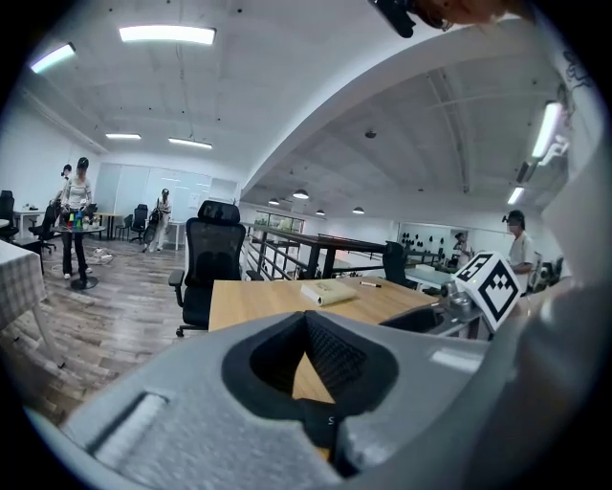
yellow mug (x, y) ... not in this picture
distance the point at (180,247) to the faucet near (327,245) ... not in view
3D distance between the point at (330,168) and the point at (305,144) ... 149 cm
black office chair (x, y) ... (212,257)
